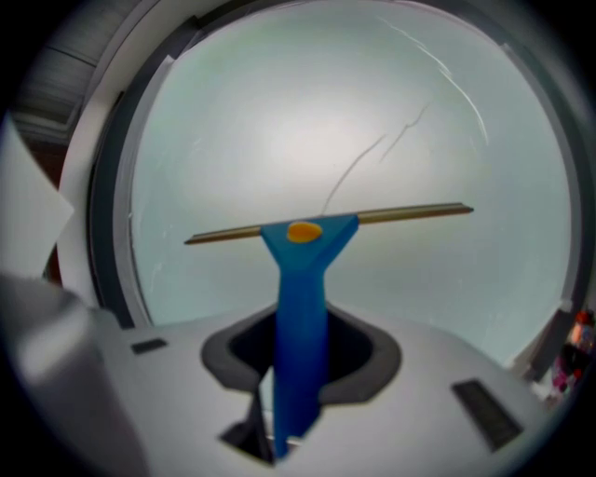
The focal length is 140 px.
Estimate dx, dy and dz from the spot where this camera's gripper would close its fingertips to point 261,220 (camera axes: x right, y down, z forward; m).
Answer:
(-0.038, -0.070, 0.047)

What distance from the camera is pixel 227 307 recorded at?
0.17m

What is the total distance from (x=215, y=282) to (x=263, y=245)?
9.8 centimetres

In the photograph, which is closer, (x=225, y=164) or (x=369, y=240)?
(x=369, y=240)

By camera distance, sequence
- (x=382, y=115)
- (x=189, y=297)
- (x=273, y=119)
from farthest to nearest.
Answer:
(x=189, y=297) > (x=273, y=119) > (x=382, y=115)

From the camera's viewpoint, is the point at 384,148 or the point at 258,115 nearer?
the point at 384,148

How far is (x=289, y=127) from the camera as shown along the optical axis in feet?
0.46

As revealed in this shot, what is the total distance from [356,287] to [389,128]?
18.1 cm

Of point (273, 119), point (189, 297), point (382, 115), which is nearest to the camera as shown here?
point (382, 115)

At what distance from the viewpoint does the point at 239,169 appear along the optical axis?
15.6 cm

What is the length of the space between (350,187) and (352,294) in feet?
0.37

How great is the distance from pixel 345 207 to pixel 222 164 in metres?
0.17

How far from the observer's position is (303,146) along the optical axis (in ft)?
0.46

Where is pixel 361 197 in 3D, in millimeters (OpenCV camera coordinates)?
(61, -37, 131)

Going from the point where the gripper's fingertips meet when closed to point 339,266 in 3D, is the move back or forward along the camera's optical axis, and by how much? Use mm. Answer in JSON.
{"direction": "forward", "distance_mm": 33}

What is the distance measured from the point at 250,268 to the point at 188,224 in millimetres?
125

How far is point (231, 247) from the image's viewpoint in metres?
0.17

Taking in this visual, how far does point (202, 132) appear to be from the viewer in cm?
16.8

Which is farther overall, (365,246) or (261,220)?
(261,220)

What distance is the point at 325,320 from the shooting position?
0.07 meters

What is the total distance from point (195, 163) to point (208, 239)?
0.12 metres

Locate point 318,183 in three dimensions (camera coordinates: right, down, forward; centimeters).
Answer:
(1.8, -5.4, 13.9)

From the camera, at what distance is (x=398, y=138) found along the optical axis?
0.384 ft

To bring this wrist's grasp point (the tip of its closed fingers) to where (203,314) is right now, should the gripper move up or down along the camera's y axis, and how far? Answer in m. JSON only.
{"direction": "down", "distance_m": 0.080}

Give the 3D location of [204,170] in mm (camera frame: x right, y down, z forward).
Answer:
(-139, -95, 168)

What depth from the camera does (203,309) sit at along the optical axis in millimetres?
187

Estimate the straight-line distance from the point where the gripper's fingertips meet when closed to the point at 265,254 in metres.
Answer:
0.07
